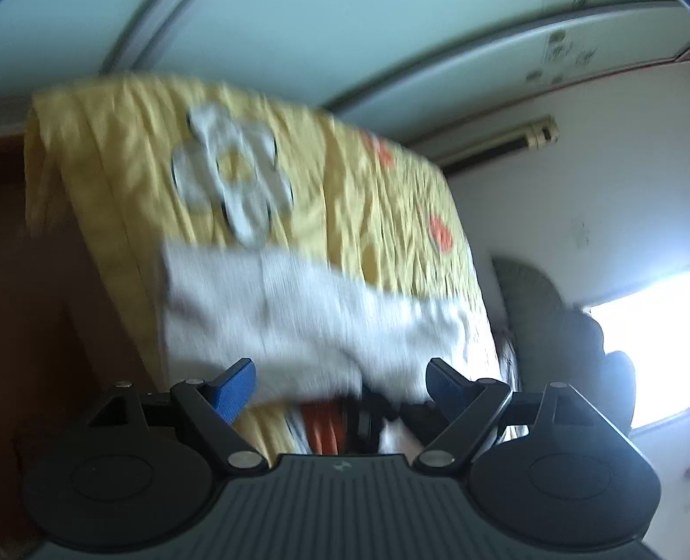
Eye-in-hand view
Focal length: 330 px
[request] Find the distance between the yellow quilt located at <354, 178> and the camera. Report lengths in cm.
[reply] The depth is 33 cm.
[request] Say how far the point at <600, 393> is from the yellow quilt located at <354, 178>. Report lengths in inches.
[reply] approx 80 in
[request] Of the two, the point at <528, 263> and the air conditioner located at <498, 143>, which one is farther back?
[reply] The point at <528, 263>, it's more distant.
